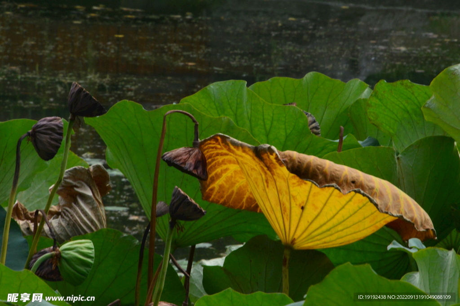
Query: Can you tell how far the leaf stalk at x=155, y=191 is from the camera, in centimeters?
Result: 151
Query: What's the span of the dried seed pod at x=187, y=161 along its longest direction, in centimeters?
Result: 8
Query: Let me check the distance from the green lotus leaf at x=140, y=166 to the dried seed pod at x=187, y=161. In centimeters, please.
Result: 38
